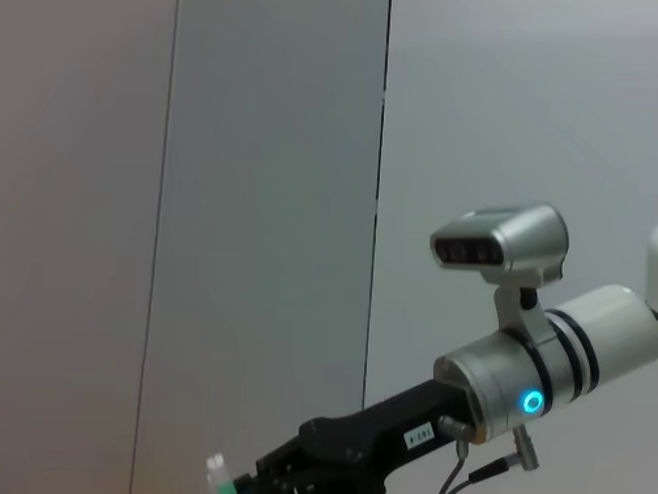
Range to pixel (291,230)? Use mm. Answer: That's 840 mm.
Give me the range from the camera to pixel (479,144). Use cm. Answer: 97.1 cm.
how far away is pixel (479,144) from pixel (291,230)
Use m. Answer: Estimated: 0.281 m.
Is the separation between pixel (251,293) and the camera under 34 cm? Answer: no
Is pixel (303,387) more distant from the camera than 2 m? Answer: no
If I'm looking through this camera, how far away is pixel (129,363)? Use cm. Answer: 63.3 cm.
